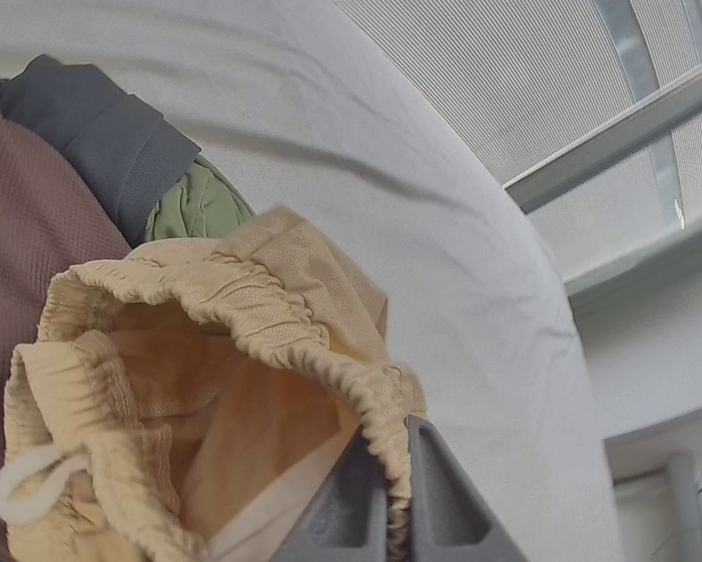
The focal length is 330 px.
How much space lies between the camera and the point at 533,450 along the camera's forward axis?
0.50 metres

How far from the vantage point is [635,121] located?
940 millimetres

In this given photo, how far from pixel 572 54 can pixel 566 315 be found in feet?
3.36

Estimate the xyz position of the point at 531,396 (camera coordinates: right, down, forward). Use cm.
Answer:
(35.5, 23.8, 57.9)

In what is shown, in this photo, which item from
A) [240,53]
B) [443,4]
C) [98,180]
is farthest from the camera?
[443,4]

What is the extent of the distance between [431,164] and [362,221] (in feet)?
1.17

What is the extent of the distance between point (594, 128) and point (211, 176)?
1.52m

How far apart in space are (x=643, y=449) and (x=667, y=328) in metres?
0.75

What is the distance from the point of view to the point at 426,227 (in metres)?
0.53

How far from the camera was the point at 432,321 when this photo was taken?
0.43m

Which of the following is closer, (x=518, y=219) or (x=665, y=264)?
(x=518, y=219)

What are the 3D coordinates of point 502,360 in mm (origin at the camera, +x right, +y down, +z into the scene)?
(269, 147, 543)

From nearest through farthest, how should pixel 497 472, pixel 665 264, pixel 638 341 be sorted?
1. pixel 497 472
2. pixel 665 264
3. pixel 638 341

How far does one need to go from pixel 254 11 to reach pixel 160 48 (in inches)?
9.82

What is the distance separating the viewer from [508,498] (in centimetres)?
39.9

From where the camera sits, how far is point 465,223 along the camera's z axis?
0.68 metres

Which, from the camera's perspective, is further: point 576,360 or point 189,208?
point 576,360

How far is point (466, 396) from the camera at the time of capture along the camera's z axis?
0.42m

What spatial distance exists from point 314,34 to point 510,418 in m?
0.80

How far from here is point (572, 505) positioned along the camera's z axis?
1.738 feet

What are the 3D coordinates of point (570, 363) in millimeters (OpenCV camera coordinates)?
(715, 288, 924)

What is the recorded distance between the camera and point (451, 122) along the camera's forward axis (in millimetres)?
1148
